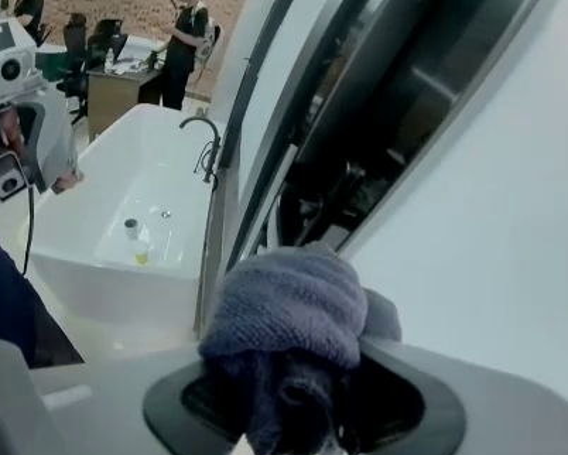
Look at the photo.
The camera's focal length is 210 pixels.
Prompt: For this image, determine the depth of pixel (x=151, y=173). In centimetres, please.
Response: About 160.0 cm

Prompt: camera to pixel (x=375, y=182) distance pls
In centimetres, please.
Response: About 14.6 cm

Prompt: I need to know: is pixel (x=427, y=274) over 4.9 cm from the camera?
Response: Yes

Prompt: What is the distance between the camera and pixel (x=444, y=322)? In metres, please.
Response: About 0.089 m

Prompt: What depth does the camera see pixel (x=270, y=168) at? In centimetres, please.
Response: About 24.4 cm

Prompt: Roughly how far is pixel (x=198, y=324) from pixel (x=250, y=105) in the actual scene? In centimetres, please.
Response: About 149.8 cm

